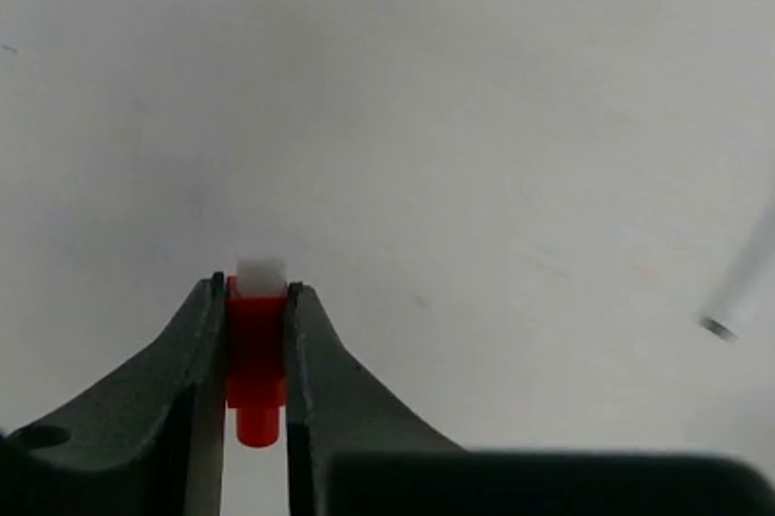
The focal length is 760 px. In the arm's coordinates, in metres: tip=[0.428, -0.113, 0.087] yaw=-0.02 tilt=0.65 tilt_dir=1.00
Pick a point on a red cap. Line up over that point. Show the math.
Red cap: pixel (253, 374)
Where the gripper would land: (262, 298)
Error right in the image ≈ -0.004 m
Error up in the image ≈ -0.013 m
Image right, in the arm's axes = (cos(yaw), sin(yaw)) = (cos(-0.02), sin(-0.02)) = (1.000, -0.020)
Image up, in the arm's axes = (-sin(yaw), cos(yaw)) = (0.020, 1.000)
Move = error right * image right + error up * image up = -0.004 * (1.000, -0.020) + (-0.013) * (0.020, 1.000) = (-0.004, -0.013) m
Target = tip + move = (0.428, -0.113) + (-0.004, -0.013) = (0.424, -0.126) m
Distance to move = sqrt((-0.004)^2 + (-0.013)^2) = 0.014 m
Lined up to begin with (within 0.02 m)? 0.014 < 0.02, so yes
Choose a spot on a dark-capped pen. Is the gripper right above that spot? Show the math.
Dark-capped pen: pixel (774, 247)
Where the gripper would land: (262, 298)
Error right in the image ≈ 0.271 m
Error up in the image ≈ -0.060 m, after correcting for the viewing angle (in raw pixels, the point is above the landing spot)
Image right, in the arm's axes = (cos(yaw), sin(yaw)) = (cos(-0.02), sin(-0.02)) = (1.000, -0.020)
Image up, in the arm's axes = (-sin(yaw), cos(yaw)) = (0.020, 1.000)
Move = error right * image right + error up * image up = 0.271 * (1.000, -0.020) + (-0.060) * (0.020, 1.000) = (0.270, -0.065) m
Target = tip + move = (0.428, -0.113) + (0.270, -0.065) = (0.698, -0.178) m
Distance to move = sqrt(0.270^2 + (-0.065)^2) = 0.278 m
Lined up (within 0.02 m)? 0.278 >= 0.02, so no
